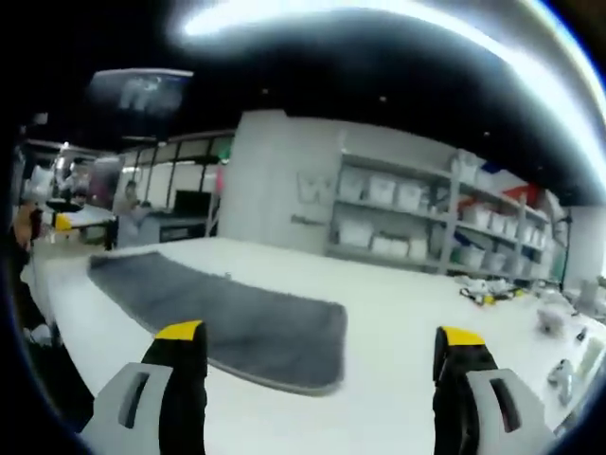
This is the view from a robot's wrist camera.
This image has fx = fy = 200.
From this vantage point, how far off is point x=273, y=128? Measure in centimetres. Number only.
285.7

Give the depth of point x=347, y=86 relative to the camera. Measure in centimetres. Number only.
208.0

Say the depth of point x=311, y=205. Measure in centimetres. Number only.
292.4

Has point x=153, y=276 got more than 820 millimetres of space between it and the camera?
No

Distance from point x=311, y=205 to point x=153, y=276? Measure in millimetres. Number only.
2595

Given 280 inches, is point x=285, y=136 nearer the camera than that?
Yes

